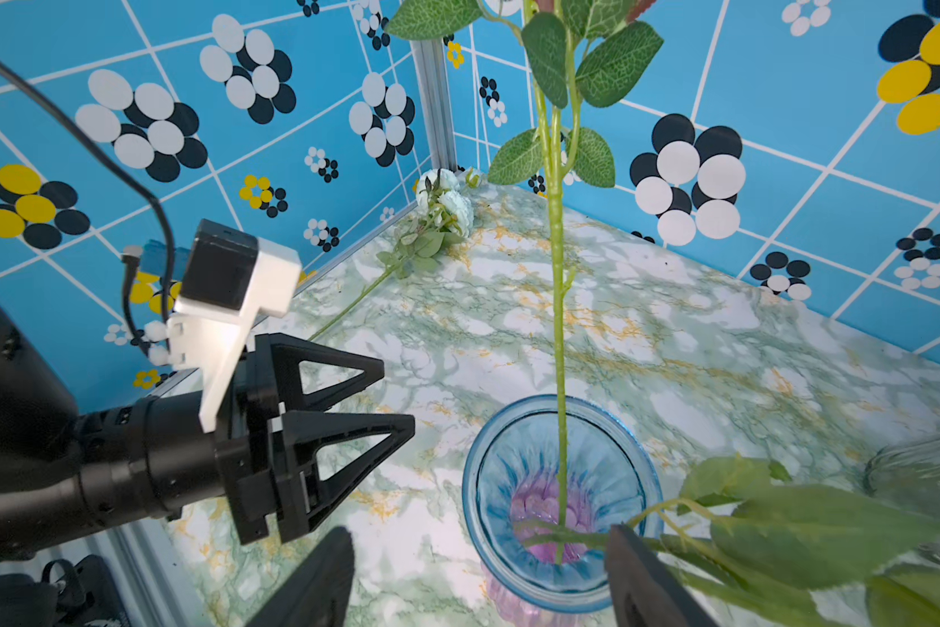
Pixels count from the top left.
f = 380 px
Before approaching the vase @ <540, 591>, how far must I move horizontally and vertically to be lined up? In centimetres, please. Right: 3.2 cm; down: 8.9 cm.
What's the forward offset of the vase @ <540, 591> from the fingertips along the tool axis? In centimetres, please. Approx. 4.3 cm.
